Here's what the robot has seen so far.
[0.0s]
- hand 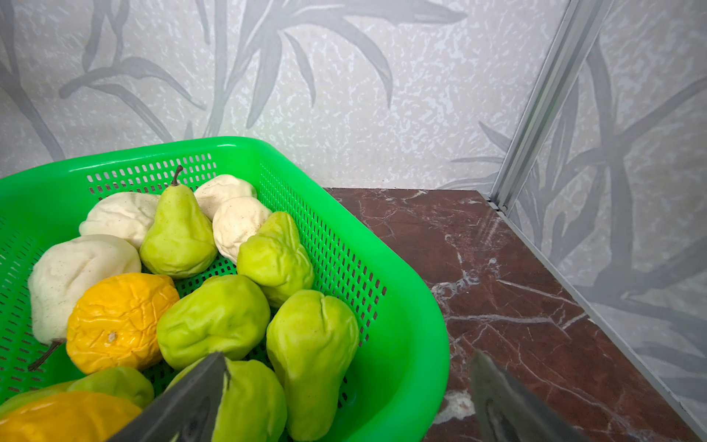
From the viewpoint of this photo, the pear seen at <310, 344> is 14.8cm away.
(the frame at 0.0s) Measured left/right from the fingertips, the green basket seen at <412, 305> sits 3.7cm right.
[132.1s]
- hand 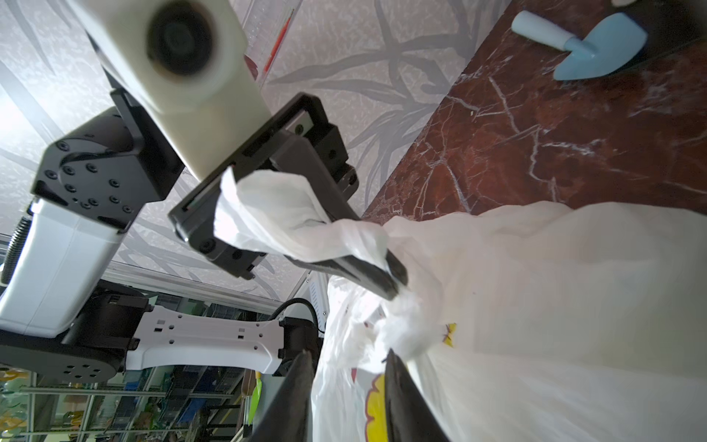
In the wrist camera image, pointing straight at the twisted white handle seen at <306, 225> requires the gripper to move up.
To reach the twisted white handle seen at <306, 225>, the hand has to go left.
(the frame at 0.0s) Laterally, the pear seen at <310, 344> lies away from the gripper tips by 2.2cm left.
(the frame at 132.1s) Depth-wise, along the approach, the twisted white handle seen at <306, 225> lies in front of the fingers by 2.7cm.
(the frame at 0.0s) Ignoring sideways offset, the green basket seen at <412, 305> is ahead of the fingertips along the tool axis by 4.5cm.
